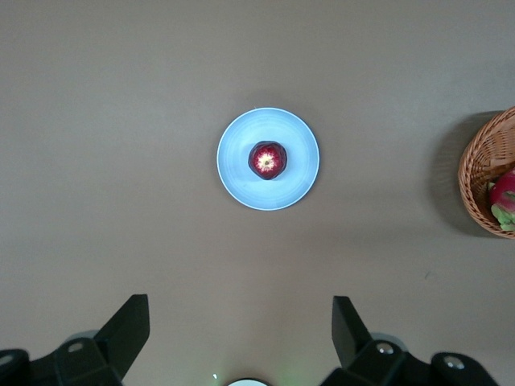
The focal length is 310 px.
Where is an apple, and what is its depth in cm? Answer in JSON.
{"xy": [267, 157], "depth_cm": 54.8}
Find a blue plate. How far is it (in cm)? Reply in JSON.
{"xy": [267, 124], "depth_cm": 61.4}
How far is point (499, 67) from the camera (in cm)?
58.6
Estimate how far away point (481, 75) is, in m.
0.59
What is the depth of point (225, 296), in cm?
68.2
